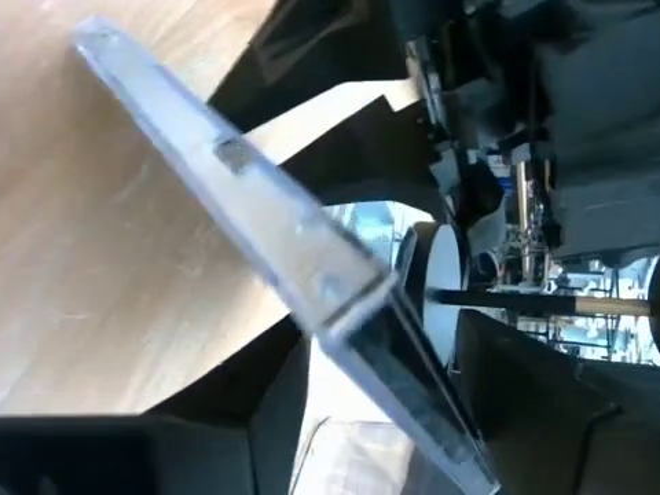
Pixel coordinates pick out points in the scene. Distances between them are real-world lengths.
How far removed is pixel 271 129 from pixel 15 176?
120 mm

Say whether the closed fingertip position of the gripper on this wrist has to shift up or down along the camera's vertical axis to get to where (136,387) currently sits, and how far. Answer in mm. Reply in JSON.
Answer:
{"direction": "down", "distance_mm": 29}

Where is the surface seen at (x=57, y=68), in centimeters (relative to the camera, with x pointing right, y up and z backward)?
(-7.8, 5.1, -13.0)

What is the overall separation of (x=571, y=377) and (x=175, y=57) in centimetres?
16.4

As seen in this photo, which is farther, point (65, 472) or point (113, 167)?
point (113, 167)

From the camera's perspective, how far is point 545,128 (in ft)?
0.40

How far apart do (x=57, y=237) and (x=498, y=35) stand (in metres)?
0.14

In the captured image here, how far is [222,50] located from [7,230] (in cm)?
11.1

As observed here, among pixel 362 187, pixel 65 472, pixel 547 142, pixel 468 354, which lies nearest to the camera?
pixel 65 472

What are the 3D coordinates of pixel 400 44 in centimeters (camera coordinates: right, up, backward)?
(1.9, 5.4, -12.0)

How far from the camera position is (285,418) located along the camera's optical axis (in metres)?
0.08

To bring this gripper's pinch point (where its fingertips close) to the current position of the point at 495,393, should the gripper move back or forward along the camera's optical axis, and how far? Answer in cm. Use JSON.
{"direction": "back", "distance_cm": 2.4}

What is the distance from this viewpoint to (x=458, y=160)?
164 mm

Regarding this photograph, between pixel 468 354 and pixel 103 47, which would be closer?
pixel 468 354

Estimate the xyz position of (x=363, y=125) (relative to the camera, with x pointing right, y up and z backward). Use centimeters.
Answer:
(1.4, 4.9, -18.0)

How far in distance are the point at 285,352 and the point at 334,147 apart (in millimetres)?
116

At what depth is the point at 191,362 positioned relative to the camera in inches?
7.09

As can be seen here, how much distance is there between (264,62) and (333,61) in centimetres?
2.3

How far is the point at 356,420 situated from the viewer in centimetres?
32.2

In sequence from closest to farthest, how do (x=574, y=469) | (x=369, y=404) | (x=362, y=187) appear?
(x=574, y=469) < (x=362, y=187) < (x=369, y=404)

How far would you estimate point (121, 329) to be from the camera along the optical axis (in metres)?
0.15

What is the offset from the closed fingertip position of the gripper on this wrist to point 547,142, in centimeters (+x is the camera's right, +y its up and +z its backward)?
(4.6, 4.8, -1.1)

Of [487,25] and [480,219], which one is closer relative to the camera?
[487,25]

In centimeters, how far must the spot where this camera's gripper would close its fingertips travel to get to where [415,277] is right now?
29.5

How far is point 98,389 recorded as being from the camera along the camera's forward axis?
0.14 m

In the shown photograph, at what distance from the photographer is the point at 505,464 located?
8.3 centimetres

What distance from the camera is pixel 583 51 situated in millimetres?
116
